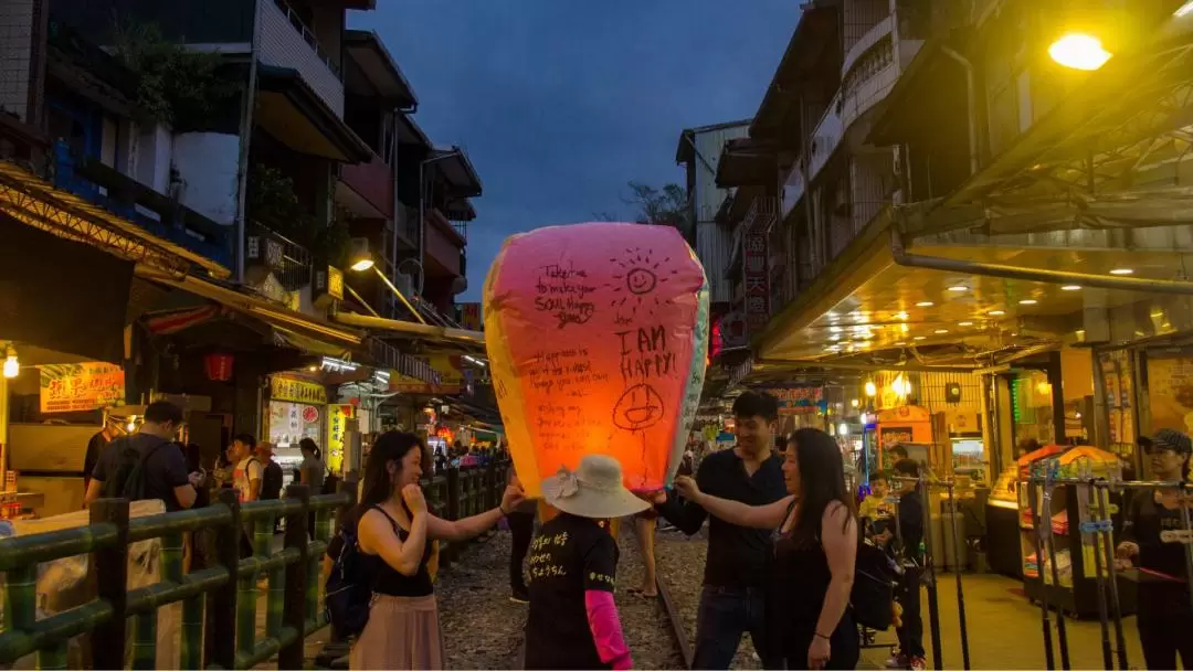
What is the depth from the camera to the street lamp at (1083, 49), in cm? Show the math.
Edge pixels: (1049, 47), (1111, 56)
Actual size parallel to the image plane ~ 34.4 cm
Size in the image = sqrt((1111 - 1049)**2 + (56 - 47)**2) = 63 px
Focal length ~ 870 px
Distance from the camera = focal length * actual size / size in the image = 870 * 34.4 / 63 = 475.0 cm
